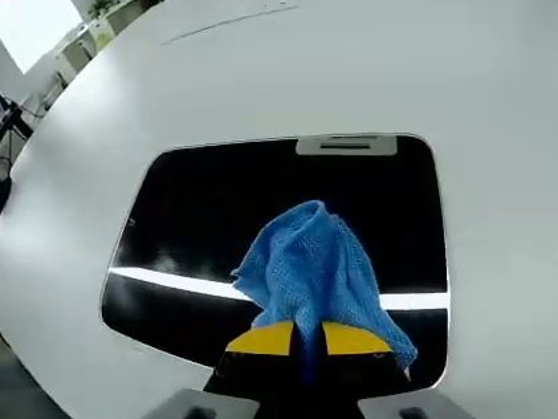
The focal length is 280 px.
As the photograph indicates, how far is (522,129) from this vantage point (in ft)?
0.52

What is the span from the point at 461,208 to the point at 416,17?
305mm

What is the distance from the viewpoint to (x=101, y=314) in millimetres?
177

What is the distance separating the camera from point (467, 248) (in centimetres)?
13.3

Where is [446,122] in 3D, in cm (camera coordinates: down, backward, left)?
(-6.7, -18.0, -12.9)

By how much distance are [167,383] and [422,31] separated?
0.43 m

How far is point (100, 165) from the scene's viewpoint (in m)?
0.29

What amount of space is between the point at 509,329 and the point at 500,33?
1.226ft

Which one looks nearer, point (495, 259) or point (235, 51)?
point (495, 259)

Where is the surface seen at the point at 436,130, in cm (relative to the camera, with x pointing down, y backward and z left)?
(-5.8, -17.9, -11.8)

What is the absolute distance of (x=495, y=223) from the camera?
134 millimetres

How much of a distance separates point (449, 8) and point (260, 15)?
1.052 feet

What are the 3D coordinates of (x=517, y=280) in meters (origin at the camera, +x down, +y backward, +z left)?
(0.043, -0.113, -0.137)

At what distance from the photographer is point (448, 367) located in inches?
4.14

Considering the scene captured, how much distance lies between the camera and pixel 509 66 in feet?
0.64

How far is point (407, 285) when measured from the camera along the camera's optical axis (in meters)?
0.13

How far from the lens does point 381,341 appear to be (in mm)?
87

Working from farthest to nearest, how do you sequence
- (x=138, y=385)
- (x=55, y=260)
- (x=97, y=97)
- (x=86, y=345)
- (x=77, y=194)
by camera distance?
(x=97, y=97) → (x=77, y=194) → (x=55, y=260) → (x=86, y=345) → (x=138, y=385)

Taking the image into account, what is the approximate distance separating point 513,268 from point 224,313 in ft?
0.57

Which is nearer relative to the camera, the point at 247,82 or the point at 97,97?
the point at 247,82

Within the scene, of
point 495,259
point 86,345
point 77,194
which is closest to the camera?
point 495,259

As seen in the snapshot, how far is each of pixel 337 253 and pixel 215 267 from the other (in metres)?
0.08

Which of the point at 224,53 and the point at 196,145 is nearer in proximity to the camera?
the point at 196,145
